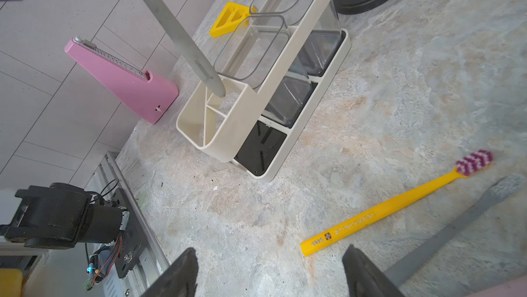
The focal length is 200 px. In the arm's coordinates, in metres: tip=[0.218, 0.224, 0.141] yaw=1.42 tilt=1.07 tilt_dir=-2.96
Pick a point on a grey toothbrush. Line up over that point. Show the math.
Grey toothbrush: at (401, 270)
Going straight down, the gripper lands at: (340, 261)
Error right in the picture ≈ 0.051 m
Error up in the picture ≈ -0.006 m
Picture right, in the arm's axes = (cos(yaw), sin(yaw)) = (cos(1.42), sin(1.42)) = (0.150, 0.989)
Picture up, in the arm's axes = (-sin(yaw), cos(yaw)) = (-0.989, 0.150)
Move = error right × picture right + error up × picture up = 0.051 × (0.150, 0.989) + (-0.006) × (-0.989, 0.150) = (0.014, 0.050) m
Target = tip + move = (0.218, 0.224) + (0.014, 0.050) = (0.232, 0.274) m
Distance to move = √(0.014² + 0.050²) = 0.052 m
Lined up already (within 0.02 m)? 0.052 ≥ 0.02, so no
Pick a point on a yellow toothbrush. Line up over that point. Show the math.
Yellow toothbrush: at (477, 161)
Going straight down, the gripper lands at: (340, 261)
Error right in the picture ≈ 0.123 m
Error up in the picture ≈ 0.066 m
Picture right, in the arm's axes = (cos(yaw), sin(yaw)) = (cos(1.42), sin(1.42)) = (0.150, 0.989)
Picture up, in the arm's axes = (-sin(yaw), cos(yaw)) = (-0.989, 0.150)
Move = error right × picture right + error up × picture up = 0.123 × (0.150, 0.989) + 0.066 × (-0.989, 0.150) = (-0.047, 0.132) m
Target = tip + move = (0.218, 0.224) + (-0.047, 0.132) = (0.171, 0.356) m
Distance to move = √((-0.047)² + 0.132²) = 0.140 m
Lined up already (within 0.02 m)? 0.140 ≥ 0.02, so no
